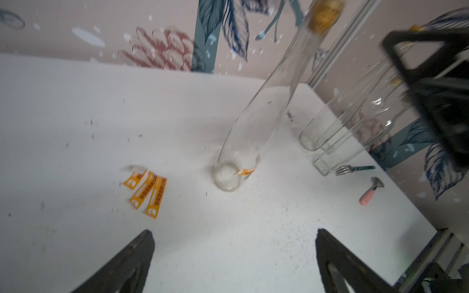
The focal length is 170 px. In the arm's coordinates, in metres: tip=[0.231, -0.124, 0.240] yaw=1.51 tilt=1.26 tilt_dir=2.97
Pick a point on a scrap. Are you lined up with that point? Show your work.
Scrap: pixel (247, 171)
Spot straight below the gripper: (185, 284)
Gap right in the image ≈ 0.069 m
Gap up in the image ≈ 0.140 m
Image right, in the arm's axes = (cos(yaw), sin(yaw)) = (cos(1.51), sin(1.51)) = (0.061, 0.998)
Image up, in the arm's axes = (-sin(yaw), cos(yaw)) = (-0.998, 0.061)
Move = gap right × image right + gap up × image up = 0.069 × (0.061, 0.998) + 0.140 × (-0.998, 0.061) = (-0.136, 0.077) m
Goal = tip + move = (0.231, -0.124) + (-0.136, 0.077) = (0.095, -0.047) m
Distance to move = √((-0.136)² + 0.077²) = 0.156 m
Lined up (within 0.02 m)? 0.156 ≥ 0.02, so no
